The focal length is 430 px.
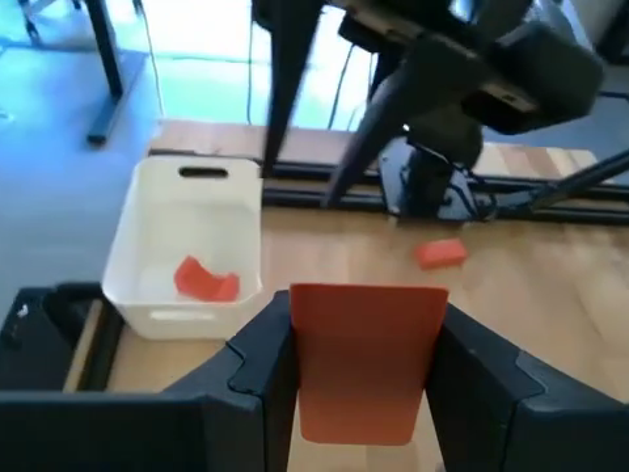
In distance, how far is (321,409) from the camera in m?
0.105

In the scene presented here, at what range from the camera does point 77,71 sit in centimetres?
224.8

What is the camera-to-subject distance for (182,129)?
617mm

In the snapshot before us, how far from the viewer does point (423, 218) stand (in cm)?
54.7

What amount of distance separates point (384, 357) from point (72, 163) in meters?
1.984

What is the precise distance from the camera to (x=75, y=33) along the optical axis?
8.330ft

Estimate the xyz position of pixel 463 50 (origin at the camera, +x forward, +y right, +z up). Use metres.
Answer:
(0.178, 0.063, 0.078)

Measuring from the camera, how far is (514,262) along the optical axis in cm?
56.9

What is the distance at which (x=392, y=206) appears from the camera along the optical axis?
0.553 meters

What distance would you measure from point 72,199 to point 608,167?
169.1cm

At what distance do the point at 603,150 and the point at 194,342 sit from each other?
2.494 metres

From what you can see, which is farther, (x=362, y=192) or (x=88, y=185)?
(x=88, y=185)

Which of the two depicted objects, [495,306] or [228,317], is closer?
[228,317]

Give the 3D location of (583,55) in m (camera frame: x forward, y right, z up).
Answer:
(0.180, 0.117, 0.078)

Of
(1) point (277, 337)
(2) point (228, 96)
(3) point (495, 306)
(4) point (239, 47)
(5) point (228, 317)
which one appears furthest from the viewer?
(4) point (239, 47)

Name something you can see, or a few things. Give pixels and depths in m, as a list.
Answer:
- red block (206, 278): 0.472 m

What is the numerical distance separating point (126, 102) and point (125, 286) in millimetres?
1948

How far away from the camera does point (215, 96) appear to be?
7.146 feet
